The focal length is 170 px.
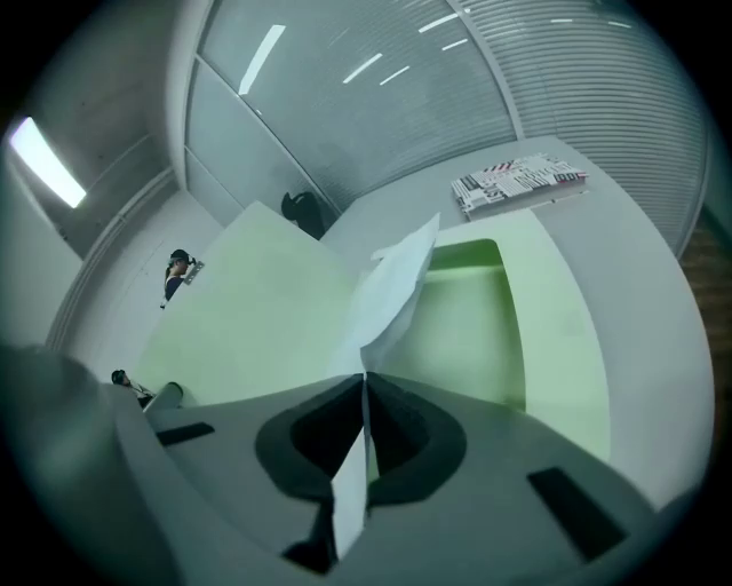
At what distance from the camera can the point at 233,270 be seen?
212 millimetres

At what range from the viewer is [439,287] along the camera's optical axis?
0.773 feet

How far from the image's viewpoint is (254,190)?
126.5 cm

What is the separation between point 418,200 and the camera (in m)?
0.473

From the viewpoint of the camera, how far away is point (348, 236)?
602 millimetres

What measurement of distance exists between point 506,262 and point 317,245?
282 mm

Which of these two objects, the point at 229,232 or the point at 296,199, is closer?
the point at 229,232

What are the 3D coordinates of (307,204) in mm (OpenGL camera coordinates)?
(-338, 507, -928)

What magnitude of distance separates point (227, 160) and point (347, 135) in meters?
1.227

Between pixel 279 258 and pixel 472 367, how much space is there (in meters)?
0.298

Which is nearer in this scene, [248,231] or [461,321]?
[461,321]

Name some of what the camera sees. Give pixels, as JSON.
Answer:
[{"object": "raised cover", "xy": [263, 309]}, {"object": "sheet", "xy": [395, 292]}]

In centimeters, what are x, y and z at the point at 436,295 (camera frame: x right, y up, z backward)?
(10.1, -0.8, -23.2)

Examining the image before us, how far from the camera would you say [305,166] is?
913mm

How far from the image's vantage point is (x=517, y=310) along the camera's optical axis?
10.6 cm

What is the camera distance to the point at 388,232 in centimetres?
44.0

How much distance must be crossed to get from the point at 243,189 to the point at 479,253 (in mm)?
1934

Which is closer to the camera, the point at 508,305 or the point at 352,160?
the point at 508,305
